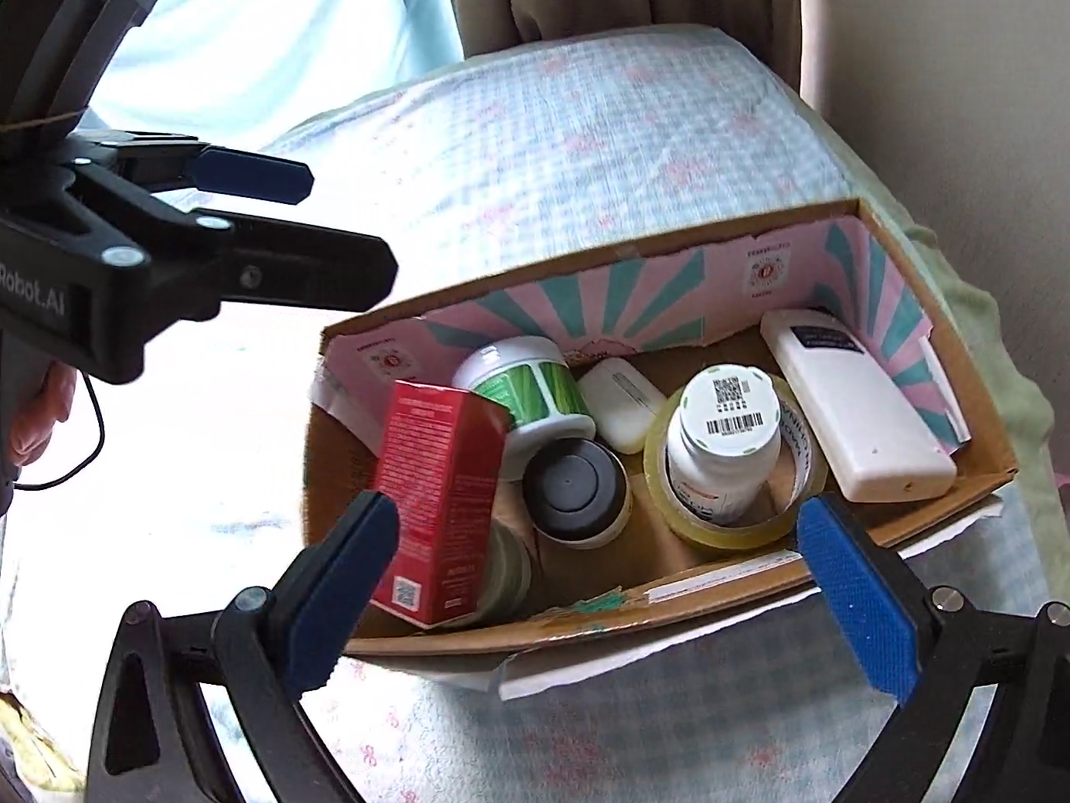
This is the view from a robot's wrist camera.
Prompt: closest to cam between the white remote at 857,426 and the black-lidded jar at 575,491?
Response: the white remote

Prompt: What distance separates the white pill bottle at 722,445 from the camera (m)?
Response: around 0.173 m

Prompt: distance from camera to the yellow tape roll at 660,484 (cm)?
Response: around 23.3 cm

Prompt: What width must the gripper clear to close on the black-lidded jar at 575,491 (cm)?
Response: around 5.3 cm

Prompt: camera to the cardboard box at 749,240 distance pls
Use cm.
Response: around 23.8 cm

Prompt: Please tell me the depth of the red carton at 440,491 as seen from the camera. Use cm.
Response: around 18.5 cm

